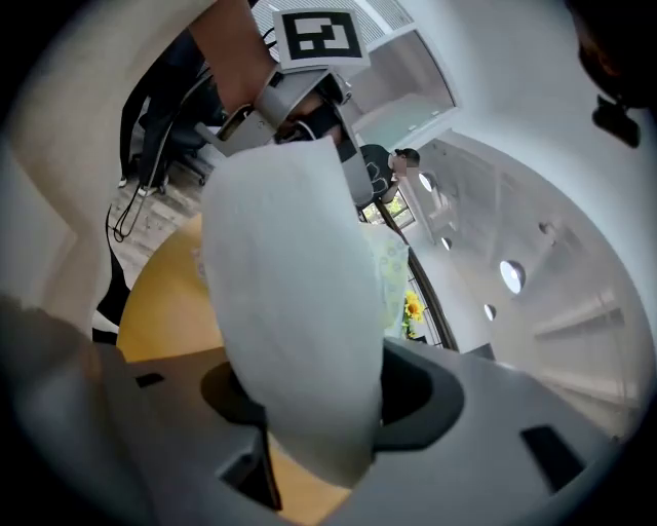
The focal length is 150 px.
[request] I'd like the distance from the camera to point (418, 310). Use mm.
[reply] 530 millimetres.
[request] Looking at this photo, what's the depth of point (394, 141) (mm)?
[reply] 1251 millimetres.
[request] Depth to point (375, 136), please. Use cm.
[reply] 146.3 centimetres.
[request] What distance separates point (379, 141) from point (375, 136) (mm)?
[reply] 158 millimetres.
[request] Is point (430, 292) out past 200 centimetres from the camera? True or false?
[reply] False.
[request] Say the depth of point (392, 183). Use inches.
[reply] 47.7 inches.
